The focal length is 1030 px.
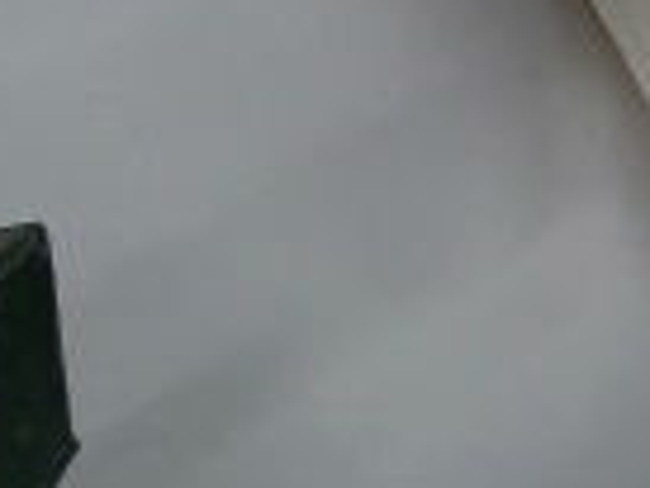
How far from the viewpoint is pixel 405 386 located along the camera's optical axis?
158 mm

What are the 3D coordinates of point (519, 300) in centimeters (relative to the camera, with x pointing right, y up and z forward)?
(3.2, -0.9, 16.6)

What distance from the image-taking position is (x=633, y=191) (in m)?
0.176

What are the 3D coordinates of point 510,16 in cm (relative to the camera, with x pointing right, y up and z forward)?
(3.3, 4.1, 18.2)

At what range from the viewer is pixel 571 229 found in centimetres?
17.2

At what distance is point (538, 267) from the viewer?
0.552ft

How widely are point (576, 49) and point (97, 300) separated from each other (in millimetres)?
94

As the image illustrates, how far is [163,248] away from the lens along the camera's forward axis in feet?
0.516

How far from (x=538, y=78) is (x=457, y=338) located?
0.050 metres

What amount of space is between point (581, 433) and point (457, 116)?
0.056 m

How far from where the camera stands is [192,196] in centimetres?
16.0

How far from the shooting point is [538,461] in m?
0.159

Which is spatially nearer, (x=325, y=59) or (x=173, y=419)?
(x=173, y=419)

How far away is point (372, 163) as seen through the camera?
6.61 inches

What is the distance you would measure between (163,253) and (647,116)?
3.51 inches

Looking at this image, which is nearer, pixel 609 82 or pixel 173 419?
pixel 173 419

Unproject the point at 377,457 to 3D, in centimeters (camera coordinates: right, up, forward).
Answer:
(0.8, -3.2, 15.4)

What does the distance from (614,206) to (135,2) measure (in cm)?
8.7

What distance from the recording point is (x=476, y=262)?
0.546 feet
